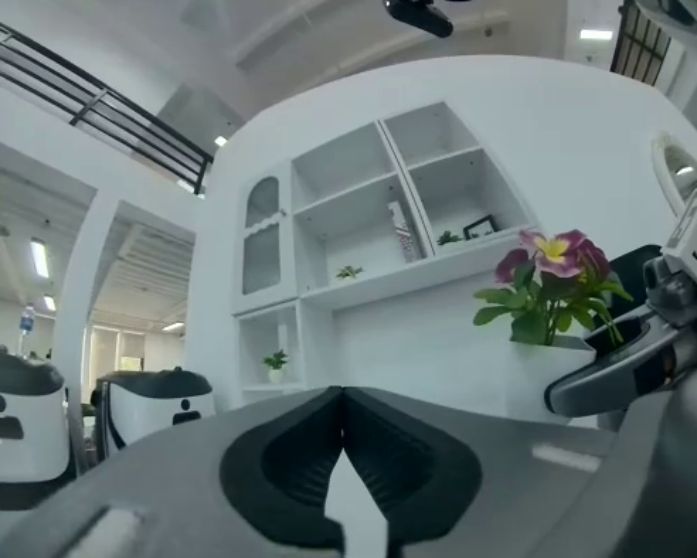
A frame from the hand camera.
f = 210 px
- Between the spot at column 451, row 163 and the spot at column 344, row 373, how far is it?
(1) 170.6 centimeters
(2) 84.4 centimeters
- (2) 84.4 centimeters
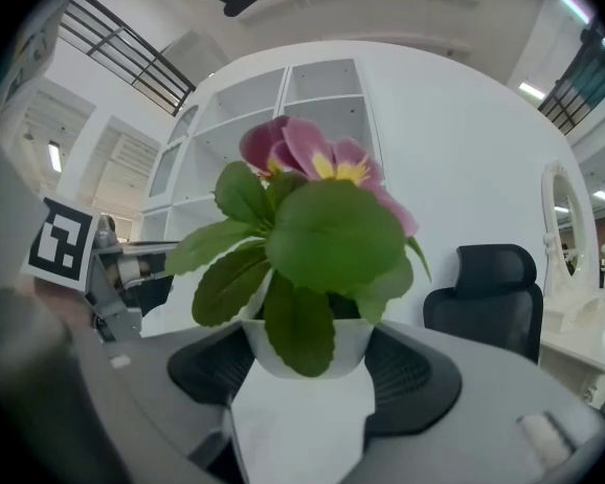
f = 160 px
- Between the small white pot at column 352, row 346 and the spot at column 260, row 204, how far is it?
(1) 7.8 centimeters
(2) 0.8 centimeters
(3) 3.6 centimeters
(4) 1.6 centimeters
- (1) 7.8 centimeters
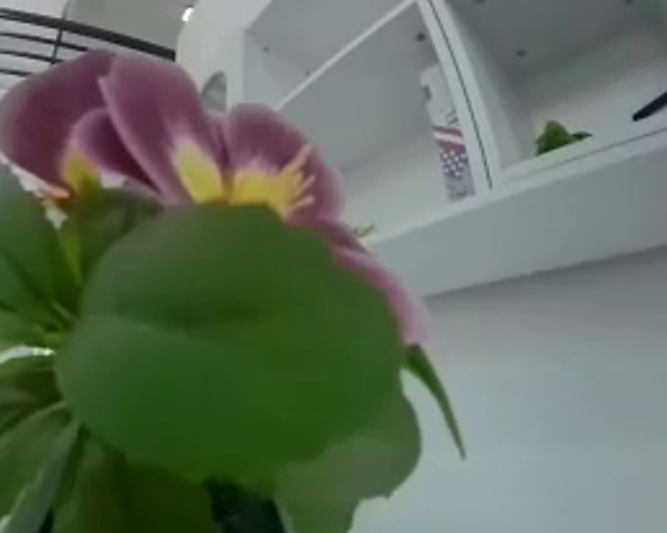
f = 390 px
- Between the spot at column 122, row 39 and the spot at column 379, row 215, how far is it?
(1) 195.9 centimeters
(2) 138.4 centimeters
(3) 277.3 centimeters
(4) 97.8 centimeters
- (3) 277.3 centimeters
